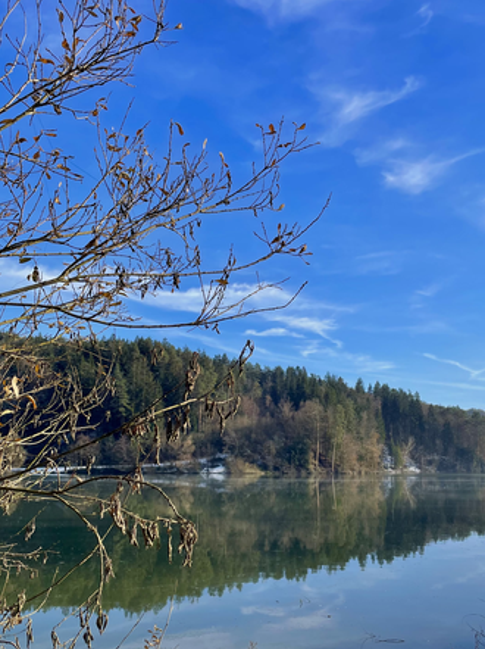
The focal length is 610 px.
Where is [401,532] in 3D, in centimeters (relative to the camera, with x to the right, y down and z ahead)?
(621, 813, 2286)

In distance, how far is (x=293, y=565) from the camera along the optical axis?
16.0 metres

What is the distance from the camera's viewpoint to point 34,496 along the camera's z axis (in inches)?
96.3

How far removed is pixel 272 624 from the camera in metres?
10.2

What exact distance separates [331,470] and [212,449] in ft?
47.6

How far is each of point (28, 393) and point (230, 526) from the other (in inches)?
874

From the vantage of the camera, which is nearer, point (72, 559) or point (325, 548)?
point (72, 559)

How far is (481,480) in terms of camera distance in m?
68.3

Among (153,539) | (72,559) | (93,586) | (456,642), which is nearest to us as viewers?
(153,539)

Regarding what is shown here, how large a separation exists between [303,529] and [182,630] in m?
14.6

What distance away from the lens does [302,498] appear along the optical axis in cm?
3839

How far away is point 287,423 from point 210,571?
5760cm

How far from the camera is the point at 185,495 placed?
36675 mm

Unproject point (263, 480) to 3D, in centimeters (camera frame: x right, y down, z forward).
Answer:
(211, 1558, 5899)

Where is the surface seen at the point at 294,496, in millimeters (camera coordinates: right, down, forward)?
(3453, 11479, 39272)

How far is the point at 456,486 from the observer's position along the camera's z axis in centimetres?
5545

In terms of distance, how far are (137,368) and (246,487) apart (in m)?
14.9

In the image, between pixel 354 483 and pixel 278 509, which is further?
pixel 354 483

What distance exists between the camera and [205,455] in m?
67.9

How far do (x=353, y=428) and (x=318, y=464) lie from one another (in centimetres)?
982

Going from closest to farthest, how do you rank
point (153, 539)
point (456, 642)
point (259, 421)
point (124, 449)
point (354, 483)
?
point (153, 539)
point (456, 642)
point (124, 449)
point (354, 483)
point (259, 421)

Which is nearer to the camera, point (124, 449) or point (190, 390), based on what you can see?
point (190, 390)

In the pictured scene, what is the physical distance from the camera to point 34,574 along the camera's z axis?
4.67 meters
